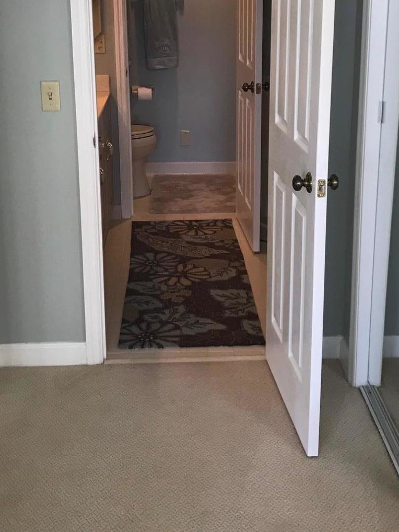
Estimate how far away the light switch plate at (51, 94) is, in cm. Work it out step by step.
Edges: (49, 80), (51, 112)
Real size ≈ 11.8 cm
Size in pixels = sqrt((51 - 49)^2 + (112 - 80)^2) = 32 px
Focal length ≈ 840 px
Depth = focal length * real size / size in pixels = 840 * 11.8 / 32 = 309.8 cm
